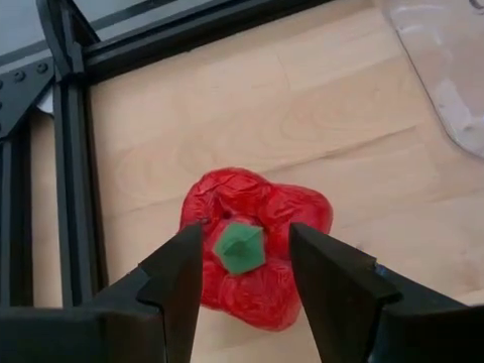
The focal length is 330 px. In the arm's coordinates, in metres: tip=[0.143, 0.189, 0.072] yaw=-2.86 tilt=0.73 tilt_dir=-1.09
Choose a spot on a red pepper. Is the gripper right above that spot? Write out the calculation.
Red pepper: at (247, 251)
Where the gripper would land: (247, 249)
Error right in the image ≈ 0.000 m
Error up in the image ≈ -0.001 m
Image right, in the arm's axes = (cos(yaw), sin(yaw)) = (cos(-2.86), sin(-2.86)) = (-0.961, -0.278)
Image up, in the arm's axes = (-sin(yaw), cos(yaw)) = (0.278, -0.961)
Move = error right × image right + error up × image up = 0.000 × (-0.961, -0.278) + (-0.001) × (0.278, -0.961) = (0.000, 0.001) m
Goal = tip + move = (0.143, 0.189) + (0.000, 0.001) = (0.143, 0.190) m
Distance to move = √(0.000² + 0.001²) = 0.001 m
Lined up (within 0.02 m)? 0.001 < 0.02, so yes
